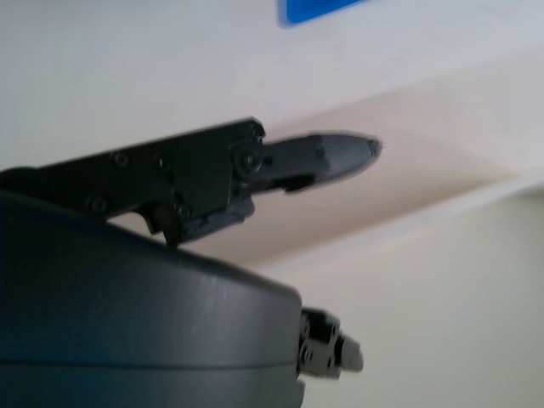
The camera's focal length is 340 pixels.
**Question:** Please tell me the depth of the spot at 293,18 as seen from the camera.
[A] 33.0 centimeters
[B] 46.8 centimeters
[C] 23.3 centimeters
**Answer:** [C] 23.3 centimeters

**Question:** Depth estimate for the spot at 286,130, please.
[A] 113.7 centimeters
[B] 33.9 centimeters
[C] 18.5 centimeters
[D] 62.0 centimeters
**Answer:** [D] 62.0 centimeters

**Question:** How far is the spot at 293,18 from the spot at 286,130?
[A] 129.3 centimeters
[B] 70.8 centimeters
[C] 38.8 centimeters
[D] 236.2 centimeters
**Answer:** [C] 38.8 centimeters

